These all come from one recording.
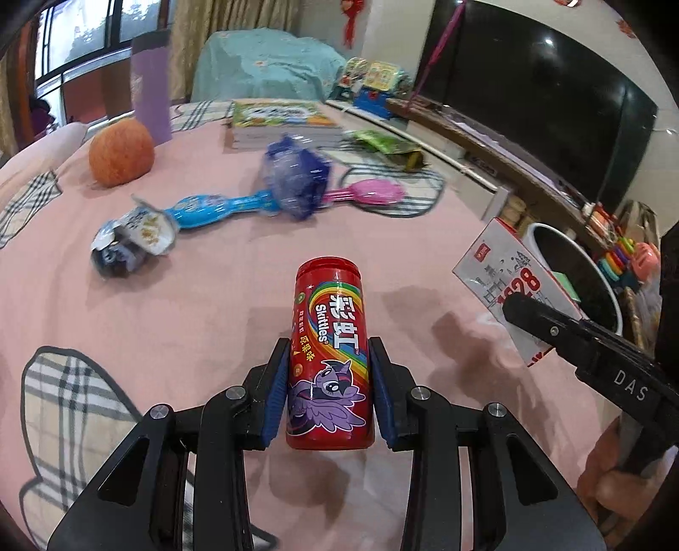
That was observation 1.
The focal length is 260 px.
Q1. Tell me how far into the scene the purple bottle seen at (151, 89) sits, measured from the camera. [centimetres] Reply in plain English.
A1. The z-distance from the camera to the purple bottle seen at (151, 89) is 23.7 cm.

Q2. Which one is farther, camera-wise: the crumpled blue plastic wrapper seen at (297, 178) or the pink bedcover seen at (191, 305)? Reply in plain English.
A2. Checking the crumpled blue plastic wrapper seen at (297, 178) against the pink bedcover seen at (191, 305), the farther from the camera turns out to be the crumpled blue plastic wrapper.

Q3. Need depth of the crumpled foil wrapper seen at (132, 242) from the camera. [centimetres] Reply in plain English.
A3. The crumpled foil wrapper seen at (132, 242) appears at a camera distance of 14.1 cm.

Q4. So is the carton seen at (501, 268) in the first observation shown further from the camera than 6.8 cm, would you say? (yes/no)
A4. Yes.

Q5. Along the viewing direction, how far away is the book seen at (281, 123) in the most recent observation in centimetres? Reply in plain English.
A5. The camera sees the book seen at (281, 123) in the most recent observation at a depth of 32.0 cm.

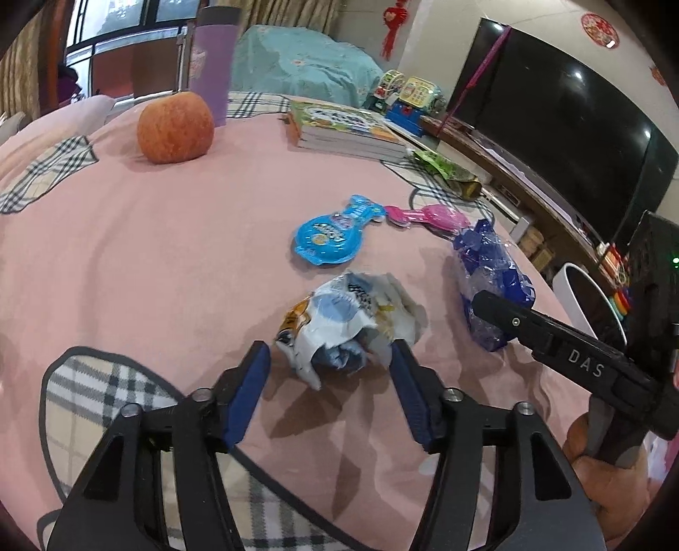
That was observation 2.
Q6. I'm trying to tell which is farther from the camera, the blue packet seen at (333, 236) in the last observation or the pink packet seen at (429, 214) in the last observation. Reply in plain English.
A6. Between the pink packet seen at (429, 214) in the last observation and the blue packet seen at (333, 236) in the last observation, the one that lies farther from the camera is the pink packet.

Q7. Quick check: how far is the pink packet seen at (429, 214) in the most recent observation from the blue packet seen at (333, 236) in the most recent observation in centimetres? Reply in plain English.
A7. Straight-line distance, the pink packet seen at (429, 214) in the most recent observation to the blue packet seen at (333, 236) in the most recent observation: 12.6 cm.

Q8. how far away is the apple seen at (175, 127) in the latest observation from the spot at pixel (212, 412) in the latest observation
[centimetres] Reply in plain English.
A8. A straight line from the spot at pixel (212, 412) in the latest observation to the apple seen at (175, 127) in the latest observation would be 26.5 cm long.

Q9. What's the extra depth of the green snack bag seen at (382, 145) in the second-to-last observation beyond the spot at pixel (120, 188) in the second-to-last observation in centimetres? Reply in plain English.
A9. The green snack bag seen at (382, 145) in the second-to-last observation is farther from the camera than the spot at pixel (120, 188) in the second-to-last observation by 11.0 cm.

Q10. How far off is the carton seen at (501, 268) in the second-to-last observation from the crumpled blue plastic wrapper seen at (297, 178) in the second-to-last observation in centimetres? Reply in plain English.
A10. The crumpled blue plastic wrapper seen at (297, 178) in the second-to-last observation and the carton seen at (501, 268) in the second-to-last observation are 16.2 cm apart.

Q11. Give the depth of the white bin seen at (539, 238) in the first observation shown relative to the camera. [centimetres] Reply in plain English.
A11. The white bin seen at (539, 238) in the first observation shown sits 29.0 cm from the camera.

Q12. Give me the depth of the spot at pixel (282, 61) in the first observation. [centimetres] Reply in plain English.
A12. The spot at pixel (282, 61) in the first observation lies at roughly 121.0 cm from the camera.

